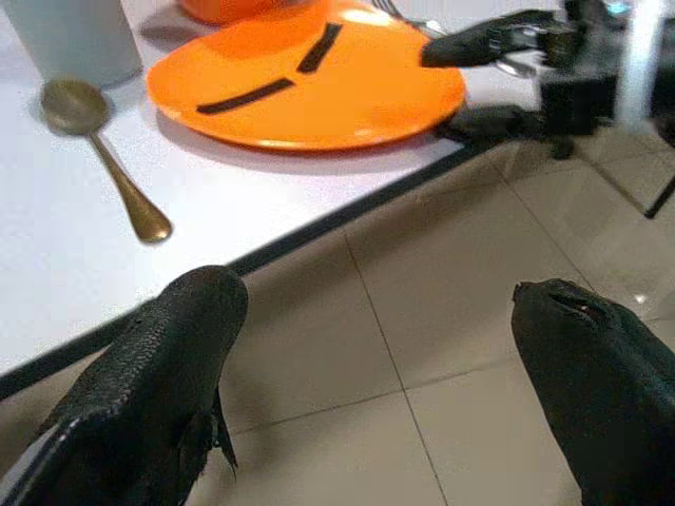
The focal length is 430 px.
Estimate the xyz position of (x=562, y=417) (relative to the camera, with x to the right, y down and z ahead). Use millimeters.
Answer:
(41, 30, 78)

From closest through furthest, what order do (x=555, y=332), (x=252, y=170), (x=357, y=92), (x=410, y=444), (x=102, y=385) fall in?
(x=102, y=385) < (x=555, y=332) < (x=252, y=170) < (x=357, y=92) < (x=410, y=444)

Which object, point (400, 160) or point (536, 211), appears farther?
point (536, 211)

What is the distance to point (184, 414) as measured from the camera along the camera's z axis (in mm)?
68

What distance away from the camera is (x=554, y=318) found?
0.269 feet

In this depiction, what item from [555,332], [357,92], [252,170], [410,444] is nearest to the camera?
[555,332]

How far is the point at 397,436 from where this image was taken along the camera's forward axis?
810 millimetres

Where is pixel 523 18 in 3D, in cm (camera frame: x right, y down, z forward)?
(10.3, -13.1, 23.6)

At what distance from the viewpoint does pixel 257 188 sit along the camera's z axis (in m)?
0.257

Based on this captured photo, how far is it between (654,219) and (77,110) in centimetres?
126.1

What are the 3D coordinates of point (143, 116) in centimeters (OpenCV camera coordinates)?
(-13.9, -9.7, 30.3)

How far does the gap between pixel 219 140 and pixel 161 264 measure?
10.4 centimetres

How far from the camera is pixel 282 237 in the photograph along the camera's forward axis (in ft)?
0.767

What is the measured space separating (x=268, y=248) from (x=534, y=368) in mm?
165

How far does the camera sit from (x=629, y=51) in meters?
0.196

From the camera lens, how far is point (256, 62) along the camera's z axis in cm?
35.5

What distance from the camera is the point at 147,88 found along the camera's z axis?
0.308 meters

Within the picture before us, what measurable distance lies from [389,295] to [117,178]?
757mm

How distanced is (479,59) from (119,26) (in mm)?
263

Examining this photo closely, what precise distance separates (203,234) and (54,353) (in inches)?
3.48

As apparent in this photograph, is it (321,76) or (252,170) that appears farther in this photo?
(321,76)

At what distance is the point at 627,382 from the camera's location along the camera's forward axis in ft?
0.206

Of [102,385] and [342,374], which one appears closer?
[102,385]
